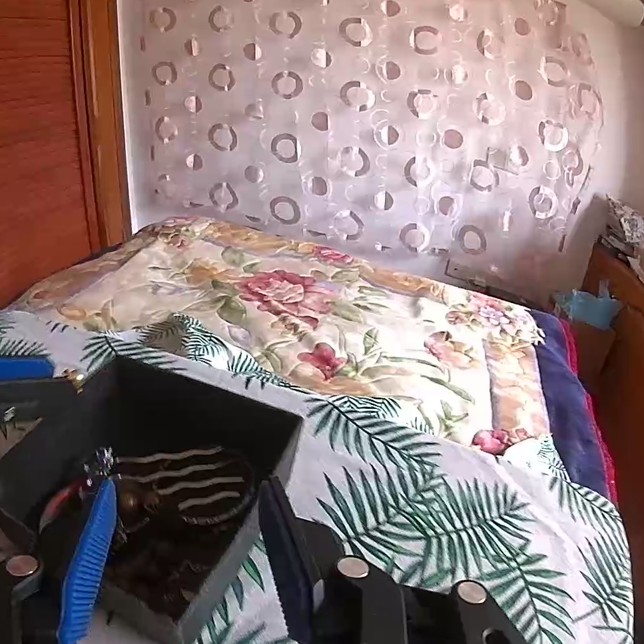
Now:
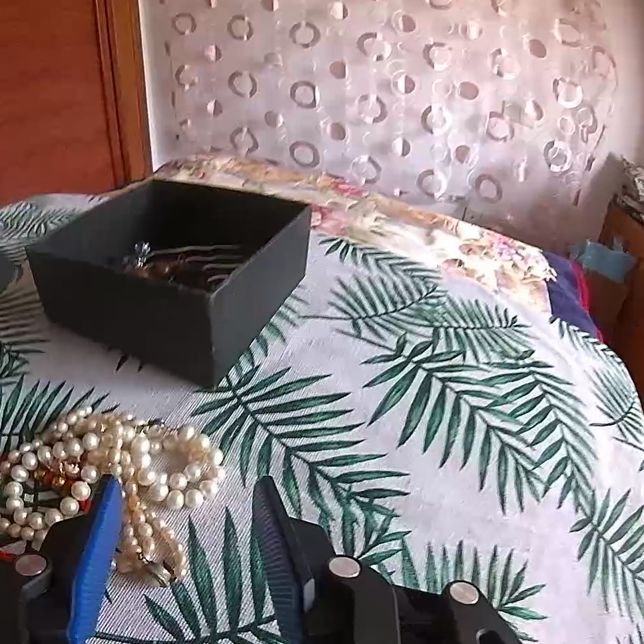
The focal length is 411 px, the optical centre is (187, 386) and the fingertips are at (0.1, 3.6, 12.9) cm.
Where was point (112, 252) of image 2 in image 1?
[72, 451]
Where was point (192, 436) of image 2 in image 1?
out of view
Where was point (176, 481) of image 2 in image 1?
out of view
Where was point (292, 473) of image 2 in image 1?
out of view
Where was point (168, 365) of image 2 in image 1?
[138, 627]
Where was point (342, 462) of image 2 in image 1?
out of view
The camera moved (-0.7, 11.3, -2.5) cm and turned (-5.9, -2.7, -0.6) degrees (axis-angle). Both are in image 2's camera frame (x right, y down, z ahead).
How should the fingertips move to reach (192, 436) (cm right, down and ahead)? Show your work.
Match in image 1: out of view, so can't triangulate
Depth by eye ≈ 17.5 cm
Right of the camera = (x − centre x) × depth ÷ focal length = (192 − 187) × 17.5 ÷ 411 = 0.2 cm
Down from the camera = (y − centre y) × depth ÷ focal length = (436 − 386) × 17.5 ÷ 411 = 2.1 cm
From the fingertips = (right, down, depth) − fingertips = (0.2, 2.1, 17.5) − (0.1, 3.6, 12.9) = (0.1, -1.5, 4.6) cm
Would the fingertips close on that exact spot? no
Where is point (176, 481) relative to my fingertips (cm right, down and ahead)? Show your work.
Match in image 1: out of view, so can't triangulate
Depth by eye ≈ 16.4 cm
Right of the camera = (x − centre x) × depth ÷ focal length = (176 − 187) × 16.4 ÷ 411 = -0.4 cm
Down from the camera = (y − centre y) × depth ÷ focal length = (481 − 386) × 16.4 ÷ 411 = 3.8 cm
From the fingertips = (right, down, depth) − fingertips = (-0.4, 3.8, 16.4) − (0.1, 3.6, 12.9) = (-0.5, 0.2, 3.5) cm
Would the fingertips close on that exact spot? no
